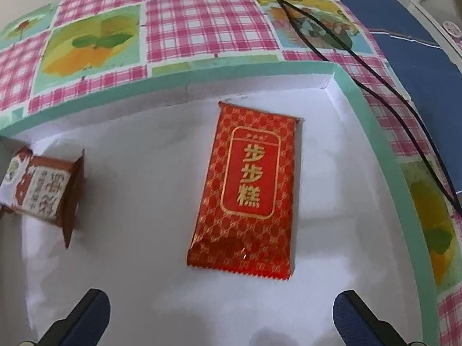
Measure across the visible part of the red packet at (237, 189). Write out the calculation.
True size ≈ 5.5 cm
Opposite edges: (205, 183), (293, 201)
Size in the image = sqrt((293 - 205)^2 + (201 - 183)^2) = 90 px
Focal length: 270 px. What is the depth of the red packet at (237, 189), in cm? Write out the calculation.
Depth = focal length * true size / size in the image = 270 * 5.5 / 90 = 16.5 cm
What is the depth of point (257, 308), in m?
0.153
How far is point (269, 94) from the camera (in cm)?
19.9
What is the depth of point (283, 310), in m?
0.153
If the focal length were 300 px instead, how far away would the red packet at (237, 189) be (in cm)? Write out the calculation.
Depth = focal length * true size / size in the image = 300 * 5.5 / 90 = 18.3 cm
